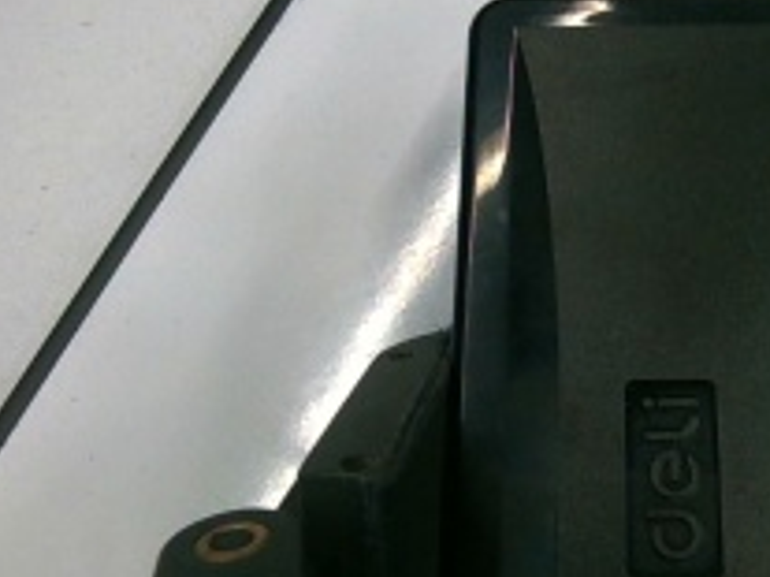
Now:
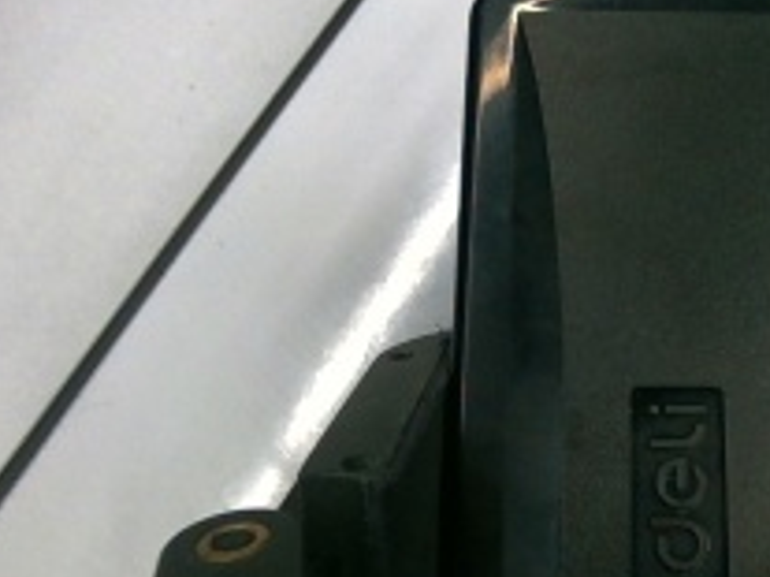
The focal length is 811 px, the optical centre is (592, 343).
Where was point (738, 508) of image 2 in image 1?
moved
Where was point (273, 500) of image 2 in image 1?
out of view
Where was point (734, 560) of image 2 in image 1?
moved
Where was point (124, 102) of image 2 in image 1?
out of view
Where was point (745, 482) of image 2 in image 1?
moved
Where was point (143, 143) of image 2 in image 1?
out of view
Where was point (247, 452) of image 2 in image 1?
out of view
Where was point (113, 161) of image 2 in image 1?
out of view
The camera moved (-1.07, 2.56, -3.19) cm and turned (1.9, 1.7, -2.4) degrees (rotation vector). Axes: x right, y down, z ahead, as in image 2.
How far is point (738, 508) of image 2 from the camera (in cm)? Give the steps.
Match in image 1: it moved, so can't triangulate
Depth by eye ≈ 7.7 cm
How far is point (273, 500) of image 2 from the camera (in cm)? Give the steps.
Match in image 1: out of view, so can't triangulate
Depth by eye ≈ 13.5 cm
